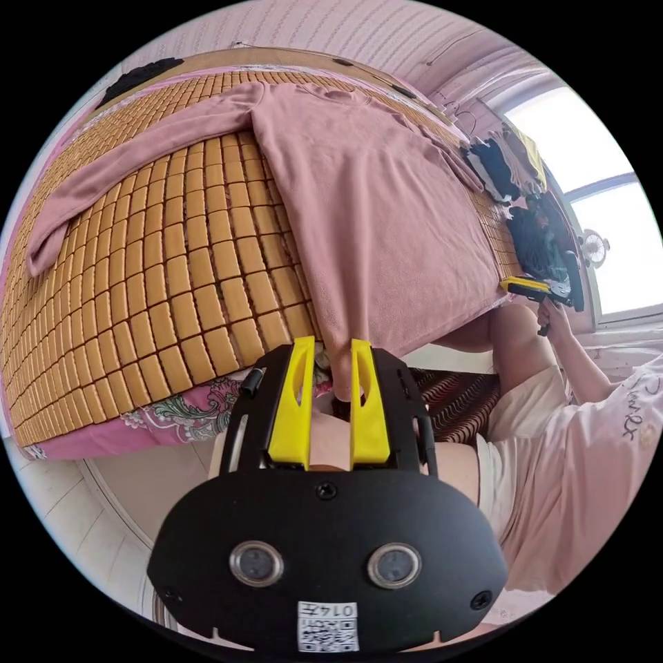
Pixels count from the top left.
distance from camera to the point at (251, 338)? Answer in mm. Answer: Somewhere near 161 mm.
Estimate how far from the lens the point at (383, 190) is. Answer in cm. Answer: 23.9 cm.
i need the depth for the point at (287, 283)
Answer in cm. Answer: 17.9 cm, roughly.
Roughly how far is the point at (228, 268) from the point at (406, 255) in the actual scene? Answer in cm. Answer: ~21.7 cm
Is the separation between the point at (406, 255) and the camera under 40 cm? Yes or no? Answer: yes
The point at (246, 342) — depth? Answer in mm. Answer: It's about 159 mm away.
